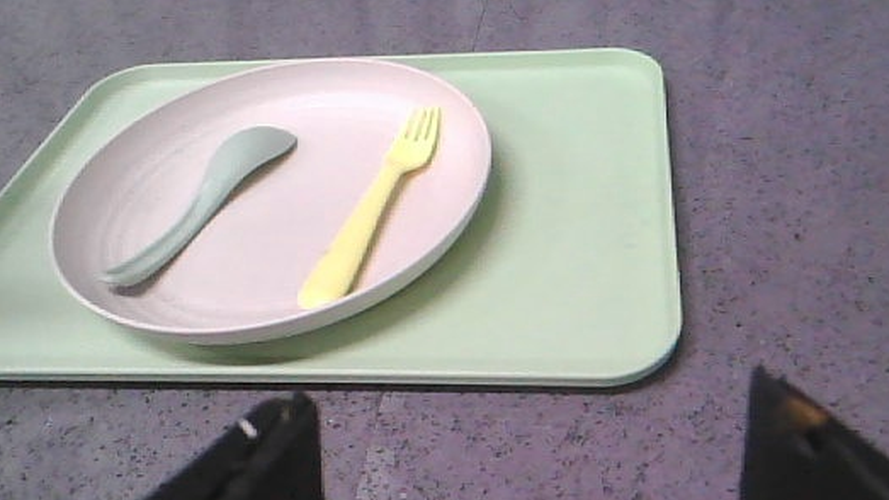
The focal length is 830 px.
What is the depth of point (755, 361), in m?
0.353
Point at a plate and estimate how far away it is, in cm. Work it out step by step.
Location: (226, 293)
Edges: (55, 264), (488, 140)
Size in pixels = sqrt((488 - 55)**2 + (264 - 140)**2) = 450 px
True size ~ 21.9 cm
Distance from the camera = focal length * true size / size in pixels = 830 * 21.9 / 450 = 40.4 cm
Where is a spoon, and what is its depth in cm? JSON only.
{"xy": [252, 148], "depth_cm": 47.8}
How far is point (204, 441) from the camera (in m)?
0.351
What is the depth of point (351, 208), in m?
0.452
